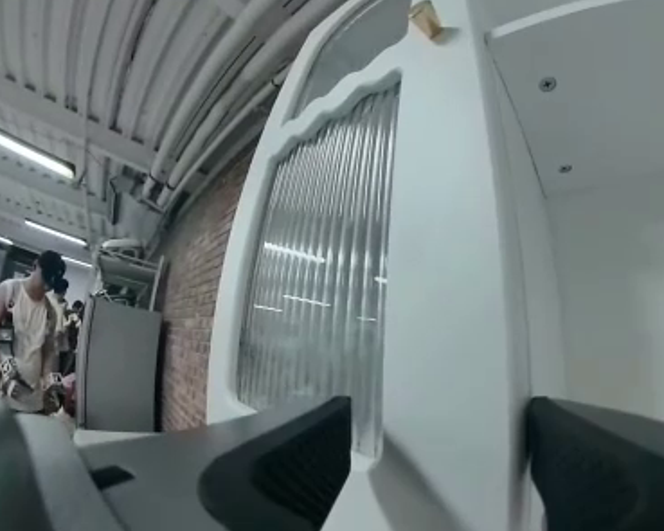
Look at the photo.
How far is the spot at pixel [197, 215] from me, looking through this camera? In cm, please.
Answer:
The camera sees the spot at pixel [197, 215] at a depth of 212.9 cm.
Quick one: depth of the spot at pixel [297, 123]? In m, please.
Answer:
Looking through the camera, the spot at pixel [297, 123] is about 0.271 m away.
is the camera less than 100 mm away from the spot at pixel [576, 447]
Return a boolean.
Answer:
True
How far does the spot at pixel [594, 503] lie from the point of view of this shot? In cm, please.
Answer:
Seen from the camera, the spot at pixel [594, 503] lies at a depth of 3.1 cm.
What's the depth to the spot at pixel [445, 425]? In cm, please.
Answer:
The spot at pixel [445, 425] is at a depth of 8.3 cm.
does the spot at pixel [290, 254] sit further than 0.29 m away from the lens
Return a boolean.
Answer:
False
